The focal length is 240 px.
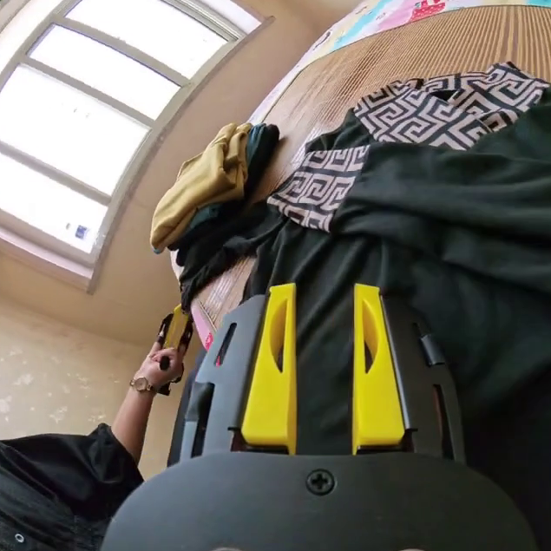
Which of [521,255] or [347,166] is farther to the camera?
[347,166]

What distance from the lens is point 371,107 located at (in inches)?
10.34

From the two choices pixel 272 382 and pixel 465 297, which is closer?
pixel 272 382

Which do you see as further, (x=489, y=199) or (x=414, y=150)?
(x=414, y=150)

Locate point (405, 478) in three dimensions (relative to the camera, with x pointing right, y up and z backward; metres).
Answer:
(0.027, -0.044, -0.036)

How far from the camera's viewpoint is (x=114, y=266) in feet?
4.089

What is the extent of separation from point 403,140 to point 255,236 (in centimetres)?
24.0

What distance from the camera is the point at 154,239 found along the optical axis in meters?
0.435

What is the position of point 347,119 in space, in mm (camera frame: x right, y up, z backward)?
(94, 227, -299)

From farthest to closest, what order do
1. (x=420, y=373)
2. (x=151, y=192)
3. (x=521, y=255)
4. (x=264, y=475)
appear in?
(x=151, y=192) → (x=521, y=255) → (x=420, y=373) → (x=264, y=475)

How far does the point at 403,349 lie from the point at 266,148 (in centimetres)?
52.3

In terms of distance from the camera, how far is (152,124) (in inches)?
43.96

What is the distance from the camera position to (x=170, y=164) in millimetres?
1165

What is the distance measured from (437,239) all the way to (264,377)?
0.509 feet

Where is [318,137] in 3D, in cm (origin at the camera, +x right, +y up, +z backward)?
(5.9, 21.1, -33.3)

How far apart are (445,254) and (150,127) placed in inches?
58.68

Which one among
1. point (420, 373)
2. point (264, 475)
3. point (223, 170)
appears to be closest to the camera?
point (264, 475)

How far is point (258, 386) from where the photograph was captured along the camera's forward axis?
0.235 feet

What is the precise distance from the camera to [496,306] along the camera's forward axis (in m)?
0.105

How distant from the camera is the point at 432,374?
2.50 inches

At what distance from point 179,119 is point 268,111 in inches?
27.38

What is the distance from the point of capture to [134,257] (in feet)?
4.174

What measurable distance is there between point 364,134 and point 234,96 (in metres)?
1.231
